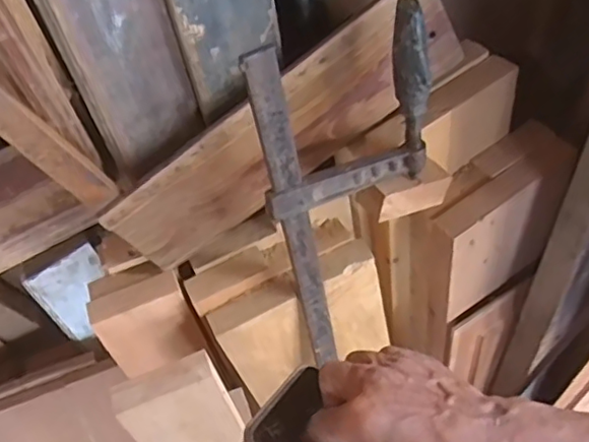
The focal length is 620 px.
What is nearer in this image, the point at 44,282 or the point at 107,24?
the point at 107,24

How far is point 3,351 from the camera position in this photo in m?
1.023

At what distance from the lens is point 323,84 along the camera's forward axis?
62.2 centimetres

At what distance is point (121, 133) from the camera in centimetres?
64.0

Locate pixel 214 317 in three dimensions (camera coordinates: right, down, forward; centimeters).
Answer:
(-9.0, 10.9, 69.9)

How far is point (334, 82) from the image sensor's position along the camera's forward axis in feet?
2.056

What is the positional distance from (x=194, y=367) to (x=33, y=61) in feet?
1.080

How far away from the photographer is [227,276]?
707 millimetres

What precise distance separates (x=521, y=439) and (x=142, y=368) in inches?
19.38

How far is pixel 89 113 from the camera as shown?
625mm

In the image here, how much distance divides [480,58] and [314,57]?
0.220m

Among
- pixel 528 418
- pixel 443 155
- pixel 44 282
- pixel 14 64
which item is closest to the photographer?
pixel 528 418

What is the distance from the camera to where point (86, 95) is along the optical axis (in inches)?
23.44

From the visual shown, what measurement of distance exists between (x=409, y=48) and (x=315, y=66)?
0.105m

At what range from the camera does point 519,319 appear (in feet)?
2.891

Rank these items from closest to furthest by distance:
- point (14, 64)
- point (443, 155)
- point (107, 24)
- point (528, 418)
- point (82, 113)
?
point (528, 418)
point (14, 64)
point (107, 24)
point (82, 113)
point (443, 155)

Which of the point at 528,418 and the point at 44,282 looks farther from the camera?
the point at 44,282

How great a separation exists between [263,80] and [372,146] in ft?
0.635

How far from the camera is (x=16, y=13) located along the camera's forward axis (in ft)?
1.657

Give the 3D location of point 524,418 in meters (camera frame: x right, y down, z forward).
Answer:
(0.136, 0.117, 0.369)

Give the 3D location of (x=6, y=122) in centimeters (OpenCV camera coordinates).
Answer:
(-25.7, -8.8, 55.0)

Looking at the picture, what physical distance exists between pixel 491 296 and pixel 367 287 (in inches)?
8.39

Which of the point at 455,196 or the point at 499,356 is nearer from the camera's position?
the point at 455,196
